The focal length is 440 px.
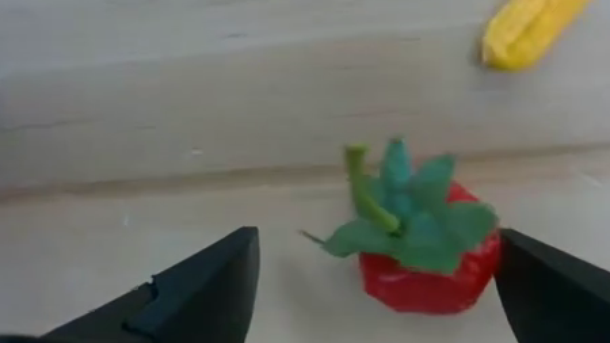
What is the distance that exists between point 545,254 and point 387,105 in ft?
0.161

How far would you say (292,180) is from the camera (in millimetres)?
115

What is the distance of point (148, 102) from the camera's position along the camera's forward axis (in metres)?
0.114

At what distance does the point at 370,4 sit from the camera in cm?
10.3

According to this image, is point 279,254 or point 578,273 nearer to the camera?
point 578,273

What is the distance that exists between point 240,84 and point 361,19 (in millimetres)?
33

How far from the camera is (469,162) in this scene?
10.9 centimetres

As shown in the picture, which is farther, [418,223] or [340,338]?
[340,338]

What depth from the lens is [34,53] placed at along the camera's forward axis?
0.373ft

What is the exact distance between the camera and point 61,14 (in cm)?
11.1

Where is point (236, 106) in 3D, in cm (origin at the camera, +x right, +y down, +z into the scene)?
(-1.7, -1.6, 11.2)

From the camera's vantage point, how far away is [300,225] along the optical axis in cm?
11.7

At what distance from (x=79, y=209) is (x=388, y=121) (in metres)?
0.086

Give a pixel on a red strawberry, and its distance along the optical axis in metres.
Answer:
[426,259], 0.090 metres

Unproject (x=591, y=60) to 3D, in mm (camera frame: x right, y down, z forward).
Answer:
(69, -27, 100)

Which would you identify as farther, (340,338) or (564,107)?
(340,338)

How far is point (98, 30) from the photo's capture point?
0.111 m

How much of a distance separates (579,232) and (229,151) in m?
0.094
